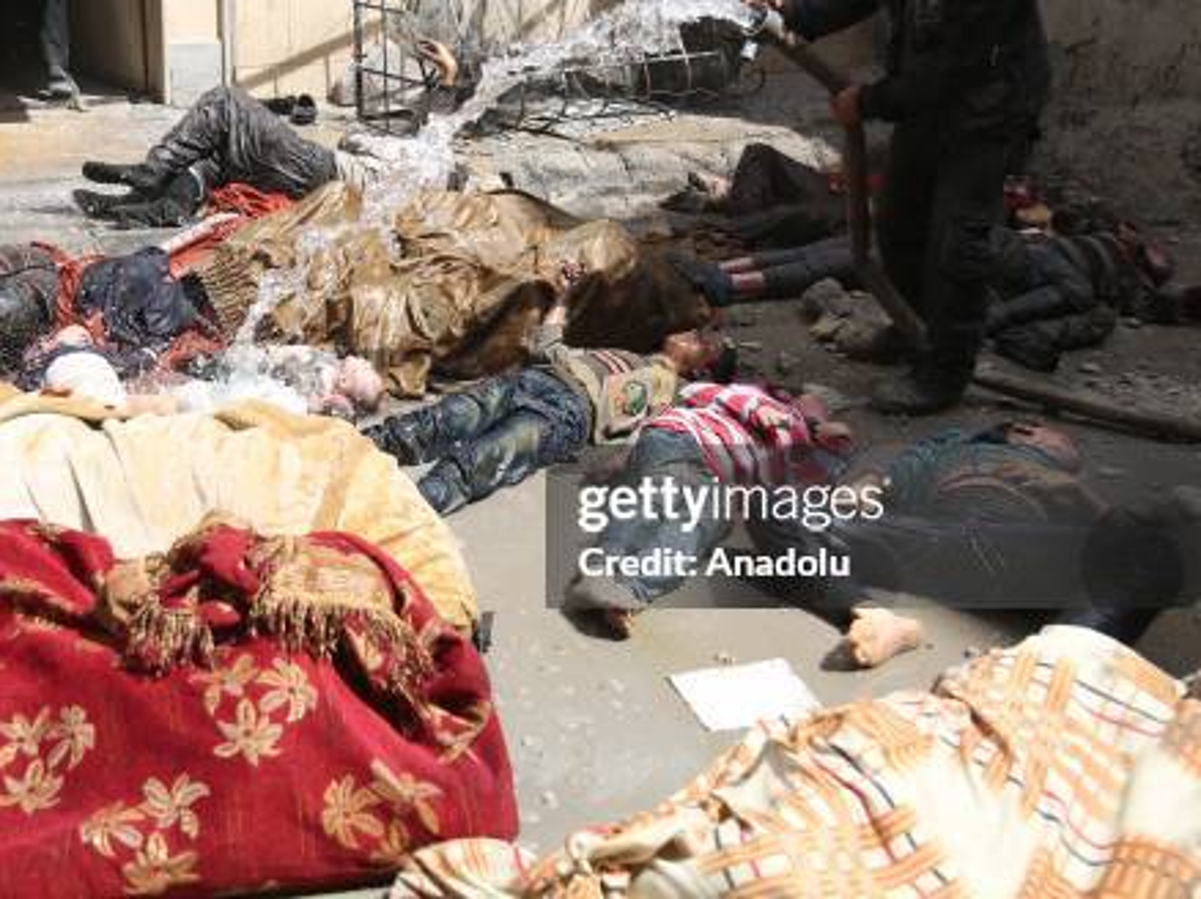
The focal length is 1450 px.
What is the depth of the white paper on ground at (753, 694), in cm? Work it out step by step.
Opposite edges: (668, 677), (820, 705)
Real size ≈ 33.0 cm
Size in the image = √((820 - 668)² + (705 - 677)²) = 155 px
Distance from the camera = focal length × real size / size in the image = 1450 × 33.0 / 155 = 308.7 cm
